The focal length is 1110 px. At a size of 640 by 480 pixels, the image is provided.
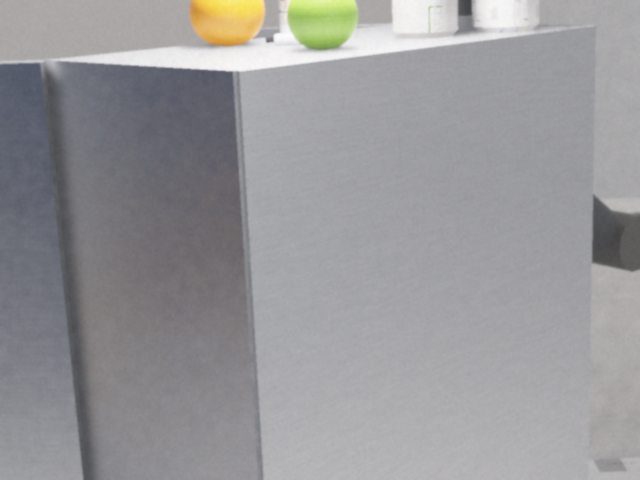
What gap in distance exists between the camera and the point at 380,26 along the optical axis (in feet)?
4.300

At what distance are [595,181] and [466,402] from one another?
3.822m

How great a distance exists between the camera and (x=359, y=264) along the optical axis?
95.2 cm

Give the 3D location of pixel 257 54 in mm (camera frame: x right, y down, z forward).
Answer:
(-55, -163, 976)

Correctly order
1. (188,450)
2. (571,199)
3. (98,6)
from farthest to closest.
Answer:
1. (98,6)
2. (571,199)
3. (188,450)

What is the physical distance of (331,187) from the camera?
91.5 cm

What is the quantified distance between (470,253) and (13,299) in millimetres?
441

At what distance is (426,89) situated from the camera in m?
0.981

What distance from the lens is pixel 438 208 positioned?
101.6cm

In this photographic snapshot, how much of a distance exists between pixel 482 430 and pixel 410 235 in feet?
0.803

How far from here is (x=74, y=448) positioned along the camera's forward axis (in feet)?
3.604

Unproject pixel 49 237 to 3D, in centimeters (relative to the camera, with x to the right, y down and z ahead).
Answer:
(-25.5, -0.2, 104.7)

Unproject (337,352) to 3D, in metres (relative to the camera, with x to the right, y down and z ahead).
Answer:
(0.015, 0.096, 0.949)

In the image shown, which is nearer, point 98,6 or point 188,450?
point 188,450

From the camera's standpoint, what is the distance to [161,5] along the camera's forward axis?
4.177m

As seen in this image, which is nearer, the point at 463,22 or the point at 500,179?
the point at 500,179

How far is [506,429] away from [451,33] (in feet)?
1.336

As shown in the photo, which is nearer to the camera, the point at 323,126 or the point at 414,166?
the point at 323,126

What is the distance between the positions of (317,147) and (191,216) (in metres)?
0.117

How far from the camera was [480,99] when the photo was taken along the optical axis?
1.037 meters

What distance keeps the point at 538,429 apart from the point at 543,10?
3.924 metres

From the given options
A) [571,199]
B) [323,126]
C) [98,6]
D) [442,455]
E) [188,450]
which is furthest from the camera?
[98,6]

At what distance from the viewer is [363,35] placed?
1.165 meters
